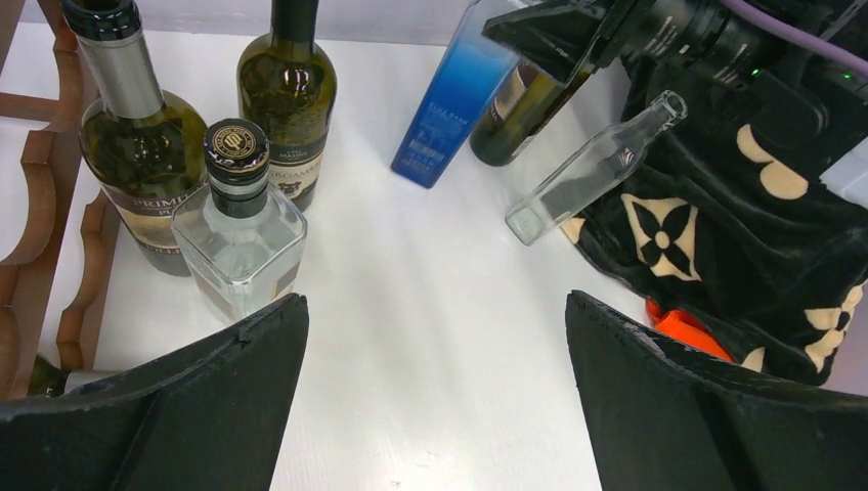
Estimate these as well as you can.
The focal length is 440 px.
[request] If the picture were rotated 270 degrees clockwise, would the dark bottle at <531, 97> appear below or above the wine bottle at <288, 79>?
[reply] above
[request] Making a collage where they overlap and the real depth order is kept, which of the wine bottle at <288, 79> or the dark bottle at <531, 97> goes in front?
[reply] the wine bottle
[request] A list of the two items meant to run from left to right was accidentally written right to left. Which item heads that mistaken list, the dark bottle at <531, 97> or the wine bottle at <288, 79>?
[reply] the dark bottle
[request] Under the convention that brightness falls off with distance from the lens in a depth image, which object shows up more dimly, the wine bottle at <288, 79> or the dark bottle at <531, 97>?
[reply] the dark bottle
